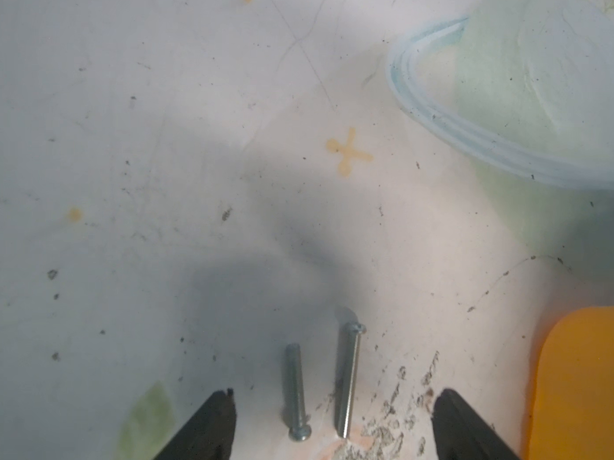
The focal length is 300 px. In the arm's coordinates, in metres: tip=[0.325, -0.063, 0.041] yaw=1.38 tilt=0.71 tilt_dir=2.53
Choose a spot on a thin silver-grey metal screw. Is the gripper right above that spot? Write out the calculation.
Thin silver-grey metal screw: at (299, 429)
Going straight down, the gripper lands at: (308, 367)
Gap right in the picture ~ -0.004 m
Gap up in the picture ~ -0.021 m
Picture right, in the arm's axes = (cos(yaw), sin(yaw)) = (cos(1.38), sin(1.38)) = (0.190, 0.982)
Picture up, in the arm's axes = (-sin(yaw), cos(yaw)) = (-0.982, 0.190)
Move = gap right * picture right + gap up * picture up = -0.004 * (0.190, 0.982) + (-0.021) * (-0.982, 0.190) = (0.020, -0.008) m
Goal = tip + move = (0.325, -0.063) + (0.020, -0.008) = (0.345, -0.071) m
Length of the move = sqrt(0.020**2 + (-0.008)**2) = 0.022 m
Lined up (within 0.02 m)? 0.022 >= 0.02, so no
